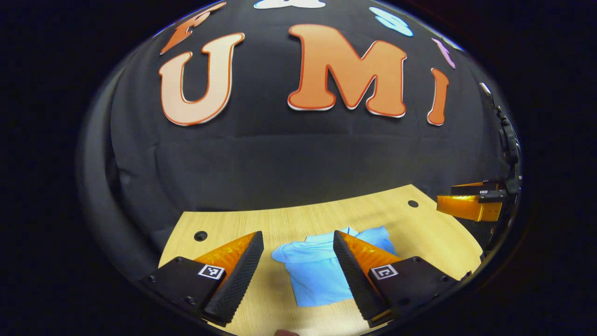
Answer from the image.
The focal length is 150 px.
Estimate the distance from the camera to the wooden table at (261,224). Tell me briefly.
Maybe 46.2 cm.
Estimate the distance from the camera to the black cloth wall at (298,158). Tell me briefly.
Maybe 43.2 cm.
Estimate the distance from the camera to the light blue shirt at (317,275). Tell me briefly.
Maybe 27.1 cm.
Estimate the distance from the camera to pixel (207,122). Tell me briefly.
Maybe 33.7 cm.
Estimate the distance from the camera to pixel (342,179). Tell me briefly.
Maybe 50.0 cm.
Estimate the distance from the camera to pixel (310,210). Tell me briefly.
Maybe 52.3 cm.
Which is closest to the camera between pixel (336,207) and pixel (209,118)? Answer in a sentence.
Pixel (209,118) is the nearer one.
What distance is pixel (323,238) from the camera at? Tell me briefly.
Depth: 38.6 cm.
